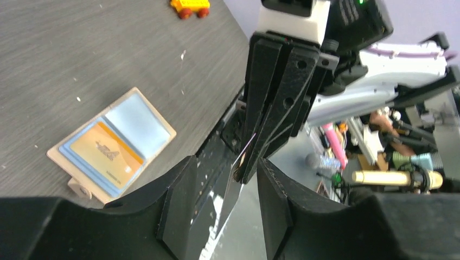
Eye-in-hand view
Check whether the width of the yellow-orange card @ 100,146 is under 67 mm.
Yes.
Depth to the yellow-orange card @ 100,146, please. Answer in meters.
Roughly 0.314 m.
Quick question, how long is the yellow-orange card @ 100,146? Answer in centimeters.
Roughly 8.5 cm.
